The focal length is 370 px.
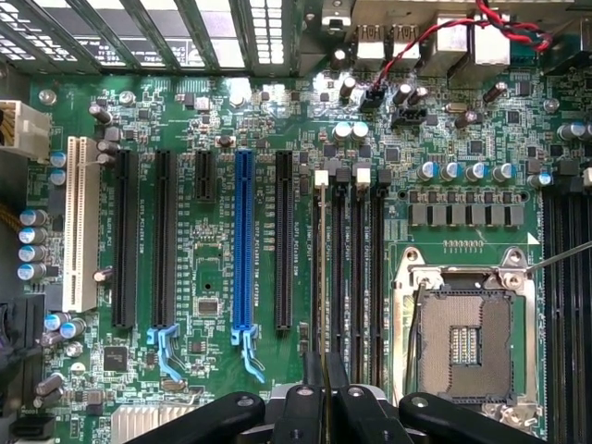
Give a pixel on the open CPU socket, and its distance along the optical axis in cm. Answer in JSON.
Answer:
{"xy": [467, 343], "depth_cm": 19.1}

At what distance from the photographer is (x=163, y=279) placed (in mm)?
187

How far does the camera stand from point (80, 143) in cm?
17.7

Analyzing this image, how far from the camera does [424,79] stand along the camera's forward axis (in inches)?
7.78

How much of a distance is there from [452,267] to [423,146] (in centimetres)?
6.7

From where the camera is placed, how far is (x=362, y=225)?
0.19 m

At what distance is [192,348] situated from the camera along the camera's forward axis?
0.619ft

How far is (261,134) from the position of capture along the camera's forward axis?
0.20 metres

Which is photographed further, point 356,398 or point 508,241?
point 508,241

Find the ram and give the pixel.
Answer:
[321,306]

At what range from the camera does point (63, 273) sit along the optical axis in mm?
189

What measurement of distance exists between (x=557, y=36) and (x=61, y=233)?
0.910 ft

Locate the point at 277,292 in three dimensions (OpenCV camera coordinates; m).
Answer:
(-0.009, 0.034, 0.189)

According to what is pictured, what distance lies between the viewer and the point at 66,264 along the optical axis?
0.18 meters

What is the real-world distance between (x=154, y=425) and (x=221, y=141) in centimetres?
14.8

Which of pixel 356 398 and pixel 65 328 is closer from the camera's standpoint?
pixel 356 398

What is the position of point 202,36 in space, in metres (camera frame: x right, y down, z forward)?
(-0.041, -0.084, 0.160)

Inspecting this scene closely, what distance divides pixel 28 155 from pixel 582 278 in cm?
29.5

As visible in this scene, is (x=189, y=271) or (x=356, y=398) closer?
(x=356, y=398)
